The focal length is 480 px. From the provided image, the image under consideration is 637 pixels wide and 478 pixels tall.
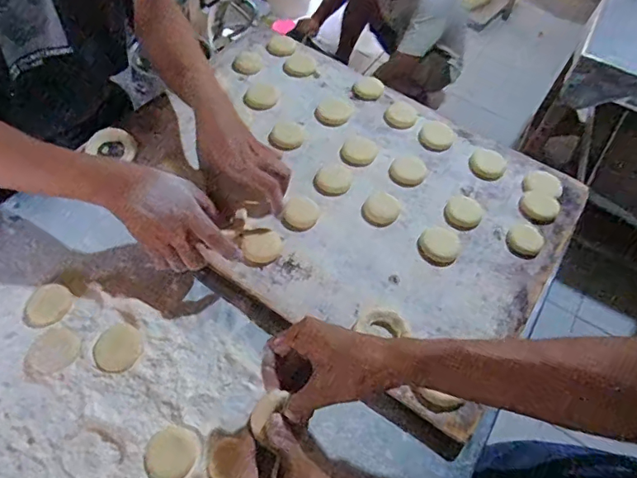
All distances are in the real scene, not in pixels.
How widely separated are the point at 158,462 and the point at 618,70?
133.6 centimetres

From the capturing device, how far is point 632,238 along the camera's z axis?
638mm

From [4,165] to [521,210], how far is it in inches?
24.89

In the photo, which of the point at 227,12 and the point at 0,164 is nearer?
the point at 0,164

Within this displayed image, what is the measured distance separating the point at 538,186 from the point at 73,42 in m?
0.646

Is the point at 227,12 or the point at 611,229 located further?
the point at 227,12

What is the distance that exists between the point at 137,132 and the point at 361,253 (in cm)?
35.8

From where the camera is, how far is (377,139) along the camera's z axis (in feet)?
2.289

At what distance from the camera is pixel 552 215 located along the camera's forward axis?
0.652 m

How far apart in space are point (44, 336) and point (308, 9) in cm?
248.6

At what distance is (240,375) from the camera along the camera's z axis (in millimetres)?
515

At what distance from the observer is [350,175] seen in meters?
0.652

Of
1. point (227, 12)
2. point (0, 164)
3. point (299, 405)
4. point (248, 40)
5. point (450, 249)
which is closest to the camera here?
point (299, 405)

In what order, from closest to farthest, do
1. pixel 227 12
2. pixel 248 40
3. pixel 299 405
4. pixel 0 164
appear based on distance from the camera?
pixel 299 405
pixel 0 164
pixel 248 40
pixel 227 12

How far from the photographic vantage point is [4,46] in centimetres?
54.0

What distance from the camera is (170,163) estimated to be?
0.651 m

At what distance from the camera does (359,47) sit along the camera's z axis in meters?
2.304

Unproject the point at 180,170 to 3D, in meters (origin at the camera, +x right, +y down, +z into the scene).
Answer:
(-0.188, -0.093, 0.639)

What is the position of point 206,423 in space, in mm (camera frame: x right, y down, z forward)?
(-113, 185, 482)

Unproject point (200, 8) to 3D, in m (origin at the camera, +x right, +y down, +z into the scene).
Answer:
(-0.493, -0.959, 1.933)

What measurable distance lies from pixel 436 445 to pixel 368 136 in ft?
1.358

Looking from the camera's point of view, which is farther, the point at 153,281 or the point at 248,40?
the point at 248,40

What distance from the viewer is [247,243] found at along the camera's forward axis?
0.571 metres
